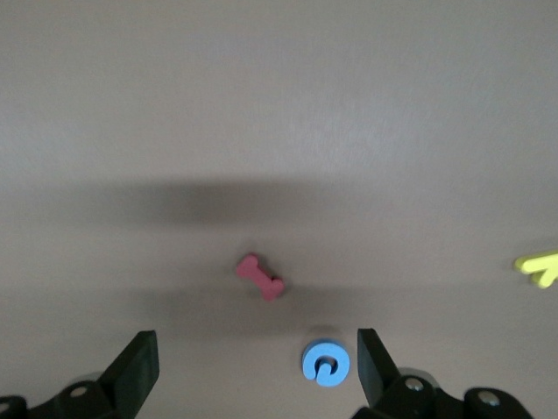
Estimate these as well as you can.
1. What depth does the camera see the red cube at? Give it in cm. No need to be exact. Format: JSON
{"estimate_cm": null}
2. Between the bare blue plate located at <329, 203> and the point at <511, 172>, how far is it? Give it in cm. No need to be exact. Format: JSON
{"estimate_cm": null}
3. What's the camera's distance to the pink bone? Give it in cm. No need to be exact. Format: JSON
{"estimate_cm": 23}
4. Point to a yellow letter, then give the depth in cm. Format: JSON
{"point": [541, 266], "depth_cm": 22}
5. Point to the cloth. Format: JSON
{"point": null}
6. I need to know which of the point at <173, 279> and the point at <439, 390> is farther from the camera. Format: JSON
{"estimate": "point at <173, 279>"}
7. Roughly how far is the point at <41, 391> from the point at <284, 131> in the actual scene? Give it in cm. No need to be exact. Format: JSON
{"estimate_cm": 26}
